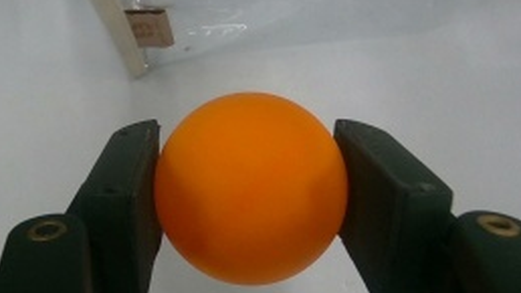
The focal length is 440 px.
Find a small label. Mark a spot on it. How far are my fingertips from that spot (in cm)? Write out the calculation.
Where the fingertips would meet: at (250, 191), depth ≈ 11.2 cm
Small label: at (148, 19), depth ≈ 18.9 cm
Forward = object depth - fingertip depth = 18.9 - 11.2 = 7.7 cm
Right of the fingertips ≈ -3.8 cm
Down from the fingertips ≈ -7.0 cm
Total distance = √(forward² + right² + down²) = √(7.7² + (-3.8)² + (-7.0)²) = 11.1 cm
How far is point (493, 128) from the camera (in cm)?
21.3
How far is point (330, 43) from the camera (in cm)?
22.9
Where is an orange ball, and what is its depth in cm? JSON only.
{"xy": [249, 180], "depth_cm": 8.7}
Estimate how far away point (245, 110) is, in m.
0.096
